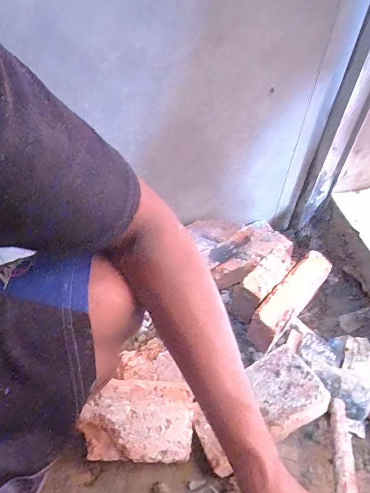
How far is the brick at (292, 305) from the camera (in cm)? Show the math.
Edges: (323, 256), (251, 343)
Real span ≈ 20.9 cm
Apparent span = √((323 − 251)² + (343 − 256)²) = 113 px
Focal length ≈ 370 px
Distance from the camera = focal length × real span ÷ apparent span = 370 × 20.9 ÷ 113 = 68.4 cm
